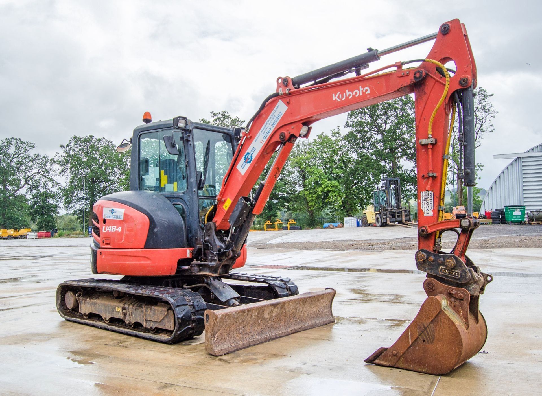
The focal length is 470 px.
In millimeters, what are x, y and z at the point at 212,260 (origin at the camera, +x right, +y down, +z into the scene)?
(-735, 779, 5922)

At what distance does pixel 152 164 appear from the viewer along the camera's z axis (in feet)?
21.3

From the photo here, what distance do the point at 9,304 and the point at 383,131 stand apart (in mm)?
43117

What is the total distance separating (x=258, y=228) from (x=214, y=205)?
146ft

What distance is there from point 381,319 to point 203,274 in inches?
95.8

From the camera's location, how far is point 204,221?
6.12 m

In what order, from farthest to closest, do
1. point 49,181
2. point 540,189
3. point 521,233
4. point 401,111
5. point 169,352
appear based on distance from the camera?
point 49,181
point 401,111
point 540,189
point 521,233
point 169,352

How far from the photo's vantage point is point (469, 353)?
404 centimetres

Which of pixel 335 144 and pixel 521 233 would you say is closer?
pixel 521 233

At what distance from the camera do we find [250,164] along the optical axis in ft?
18.8

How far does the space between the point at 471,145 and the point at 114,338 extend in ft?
14.9

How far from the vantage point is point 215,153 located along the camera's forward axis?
6543mm

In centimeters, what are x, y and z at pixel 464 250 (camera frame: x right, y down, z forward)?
(169, 46, 413)

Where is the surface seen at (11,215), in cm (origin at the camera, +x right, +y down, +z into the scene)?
(-3683, 248, 6688)

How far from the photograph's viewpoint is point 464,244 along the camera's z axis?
13.6 feet

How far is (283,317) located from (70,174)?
219ft

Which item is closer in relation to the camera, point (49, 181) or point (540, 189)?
point (540, 189)

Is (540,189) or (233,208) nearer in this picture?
(233,208)

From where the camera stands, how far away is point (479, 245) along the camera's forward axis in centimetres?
1762

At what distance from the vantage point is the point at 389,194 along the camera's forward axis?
33.9 m

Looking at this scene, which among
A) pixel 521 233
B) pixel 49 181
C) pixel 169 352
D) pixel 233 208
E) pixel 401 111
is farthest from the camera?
pixel 49 181

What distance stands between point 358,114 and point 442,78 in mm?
45348

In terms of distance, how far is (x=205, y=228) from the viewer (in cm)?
603
